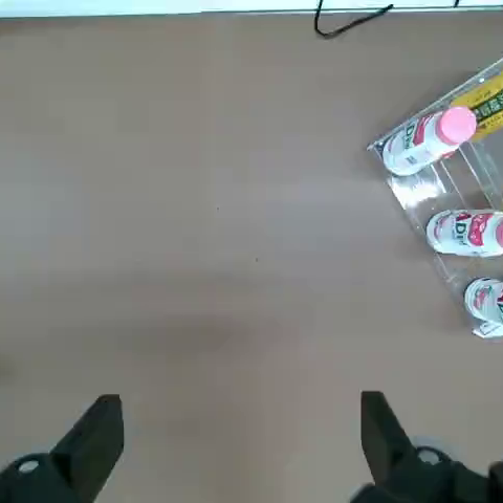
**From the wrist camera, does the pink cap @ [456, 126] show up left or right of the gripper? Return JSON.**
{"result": "right"}

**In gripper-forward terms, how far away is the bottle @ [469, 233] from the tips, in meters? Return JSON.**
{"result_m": 0.357}

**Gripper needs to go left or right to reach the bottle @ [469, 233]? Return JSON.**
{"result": "right"}

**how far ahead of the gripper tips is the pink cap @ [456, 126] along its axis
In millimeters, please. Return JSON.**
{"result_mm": 303}

